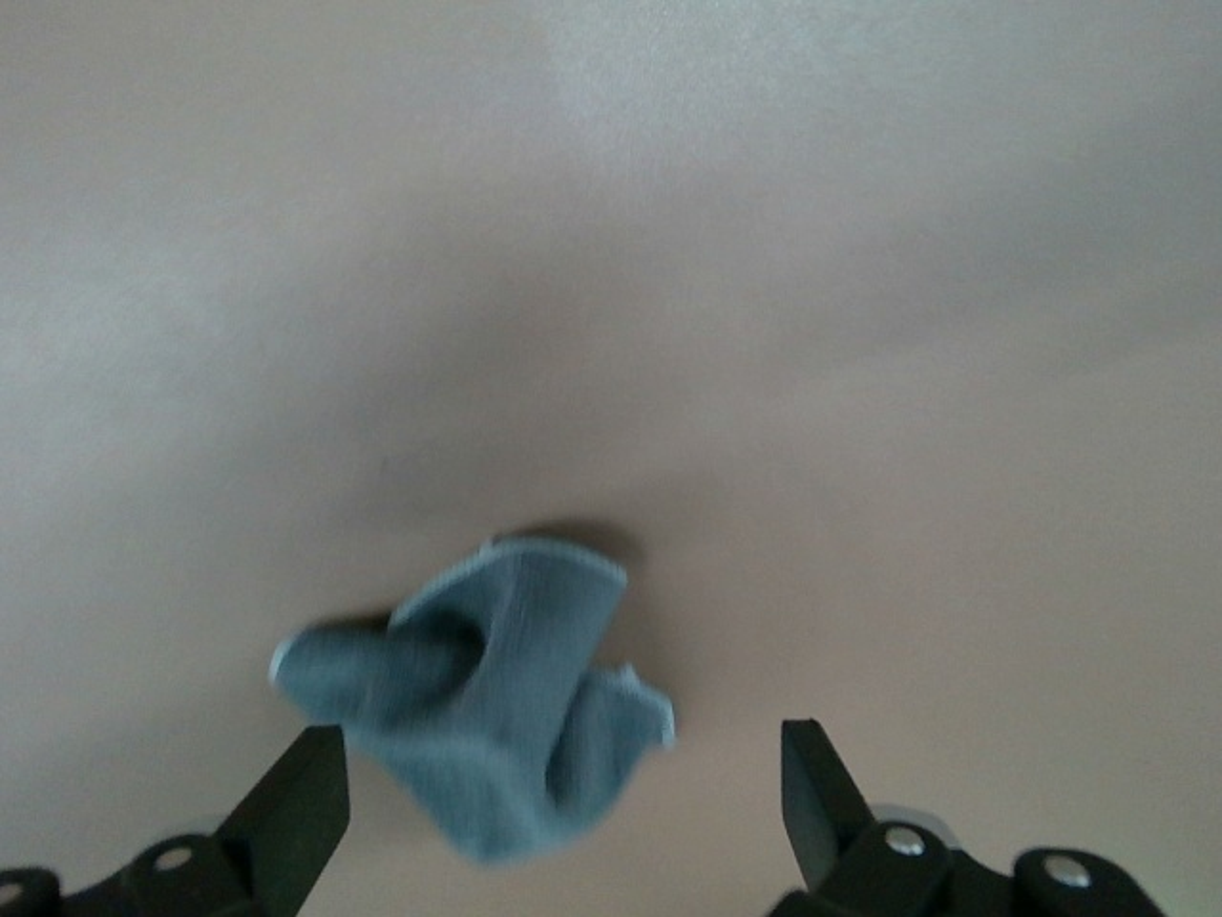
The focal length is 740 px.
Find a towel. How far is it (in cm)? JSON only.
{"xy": [478, 702], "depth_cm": 29.3}
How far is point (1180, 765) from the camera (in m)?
0.375
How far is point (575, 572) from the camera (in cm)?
31.8
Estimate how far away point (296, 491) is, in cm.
32.0
